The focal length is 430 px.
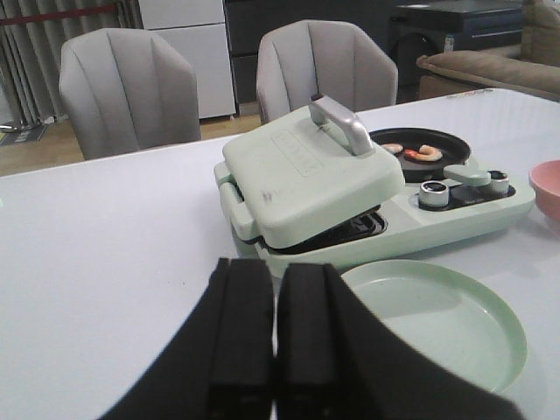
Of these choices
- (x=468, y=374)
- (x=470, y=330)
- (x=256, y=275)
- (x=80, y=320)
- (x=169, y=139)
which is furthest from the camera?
(x=169, y=139)

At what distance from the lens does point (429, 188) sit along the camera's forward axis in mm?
505

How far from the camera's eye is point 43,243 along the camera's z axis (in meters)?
0.610

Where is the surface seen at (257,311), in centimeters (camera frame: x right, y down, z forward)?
(-0.5, 2.6, 9.0)

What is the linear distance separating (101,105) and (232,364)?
170.0 centimetres

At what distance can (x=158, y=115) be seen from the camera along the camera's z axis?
5.670 feet

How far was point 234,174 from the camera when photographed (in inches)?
21.75

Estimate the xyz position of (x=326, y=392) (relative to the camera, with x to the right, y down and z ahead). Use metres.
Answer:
(0.008, 0.036, 0.077)

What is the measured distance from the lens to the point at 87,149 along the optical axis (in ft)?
5.131

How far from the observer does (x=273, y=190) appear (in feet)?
1.554

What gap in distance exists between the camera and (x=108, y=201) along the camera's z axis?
2.327 feet

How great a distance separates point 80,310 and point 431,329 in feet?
1.226

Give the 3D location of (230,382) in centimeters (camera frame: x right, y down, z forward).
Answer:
(-0.8, 3.2, 7.2)

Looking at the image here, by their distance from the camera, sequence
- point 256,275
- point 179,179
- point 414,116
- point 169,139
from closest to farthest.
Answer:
point 256,275 < point 179,179 < point 414,116 < point 169,139

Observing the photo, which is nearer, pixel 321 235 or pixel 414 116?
pixel 321 235

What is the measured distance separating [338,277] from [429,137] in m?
0.623

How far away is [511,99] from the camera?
1.050 m

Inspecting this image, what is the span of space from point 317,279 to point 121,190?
701 mm

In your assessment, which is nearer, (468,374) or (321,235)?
(468,374)

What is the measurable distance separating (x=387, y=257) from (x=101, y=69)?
1458 mm

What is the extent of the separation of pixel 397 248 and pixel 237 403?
0.431m

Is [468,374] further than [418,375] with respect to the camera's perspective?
Yes

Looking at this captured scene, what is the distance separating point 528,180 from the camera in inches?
26.40
